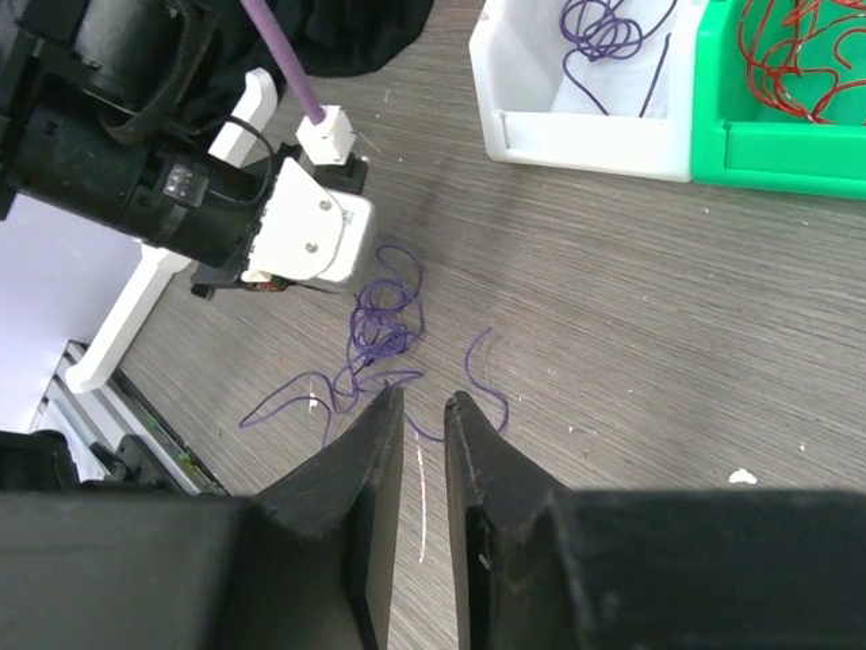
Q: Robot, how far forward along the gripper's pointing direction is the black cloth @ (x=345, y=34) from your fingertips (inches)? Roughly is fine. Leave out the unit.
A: 16
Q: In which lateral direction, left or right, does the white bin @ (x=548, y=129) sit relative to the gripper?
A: right
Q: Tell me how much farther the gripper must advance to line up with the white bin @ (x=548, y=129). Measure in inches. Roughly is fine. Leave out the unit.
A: 8
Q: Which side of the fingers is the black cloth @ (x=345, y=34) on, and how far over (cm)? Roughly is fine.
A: left 7
